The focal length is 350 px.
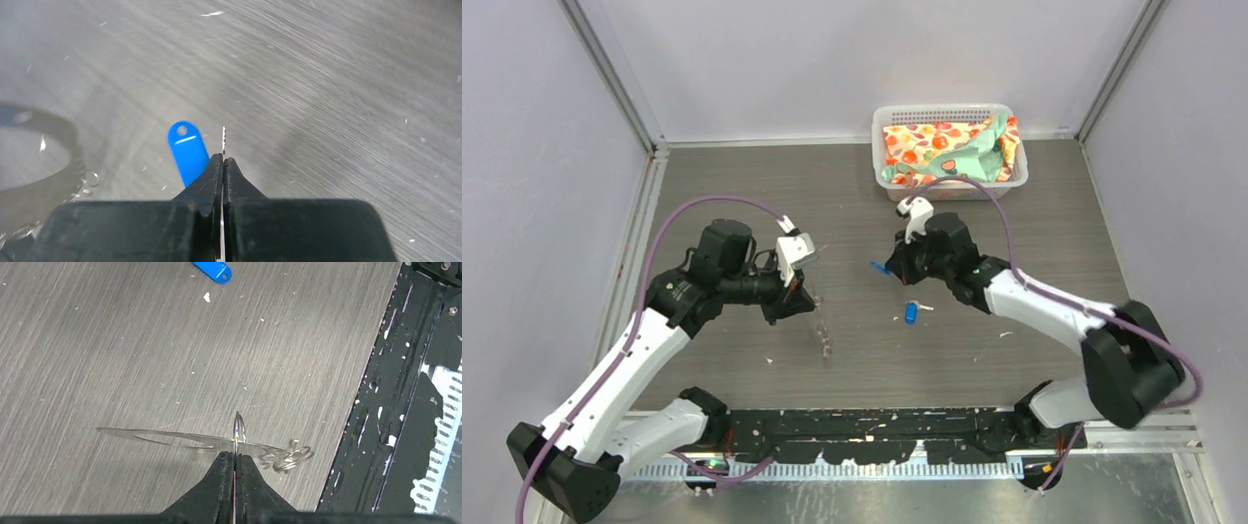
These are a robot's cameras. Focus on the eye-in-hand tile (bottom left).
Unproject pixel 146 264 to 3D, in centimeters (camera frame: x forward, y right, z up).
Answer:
(37.2, -8.8, 13.3)

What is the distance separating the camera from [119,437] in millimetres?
337

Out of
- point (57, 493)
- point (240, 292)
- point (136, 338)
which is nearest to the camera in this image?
point (57, 493)

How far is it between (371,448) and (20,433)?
0.355 metres

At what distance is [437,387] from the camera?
393 millimetres

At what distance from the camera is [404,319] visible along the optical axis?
40.3 cm

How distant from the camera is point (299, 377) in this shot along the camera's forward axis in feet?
1.226

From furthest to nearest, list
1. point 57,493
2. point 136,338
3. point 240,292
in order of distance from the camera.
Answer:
point 240,292 > point 136,338 > point 57,493

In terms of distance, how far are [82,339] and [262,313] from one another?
0.614ft

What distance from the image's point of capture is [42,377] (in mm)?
337

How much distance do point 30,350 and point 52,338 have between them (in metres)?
0.024

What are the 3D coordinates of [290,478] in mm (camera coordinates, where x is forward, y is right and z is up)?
(353, 63, -89)

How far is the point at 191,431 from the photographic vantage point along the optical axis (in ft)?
1.140

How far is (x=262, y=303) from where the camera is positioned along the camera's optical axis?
0.383 m

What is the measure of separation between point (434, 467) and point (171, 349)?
0.316m

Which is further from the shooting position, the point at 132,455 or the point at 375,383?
the point at 375,383

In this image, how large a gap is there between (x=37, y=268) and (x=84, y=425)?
16.5 cm

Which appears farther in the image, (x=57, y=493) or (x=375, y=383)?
(x=375, y=383)

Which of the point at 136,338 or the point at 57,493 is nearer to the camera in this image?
the point at 57,493

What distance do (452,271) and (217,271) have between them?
11.04 inches

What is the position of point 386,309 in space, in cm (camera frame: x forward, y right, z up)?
(40.6, 18.2, 9.7)

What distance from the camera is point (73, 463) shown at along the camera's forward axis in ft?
1.072

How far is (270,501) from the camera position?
0.088m
